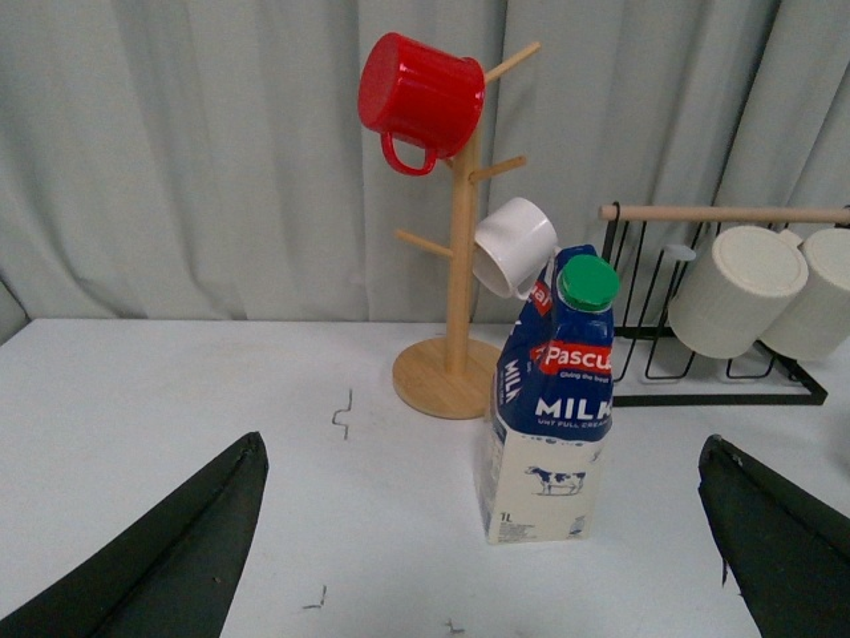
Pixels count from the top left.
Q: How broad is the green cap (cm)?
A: 3.0
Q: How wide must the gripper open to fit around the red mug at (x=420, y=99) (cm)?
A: 8.7
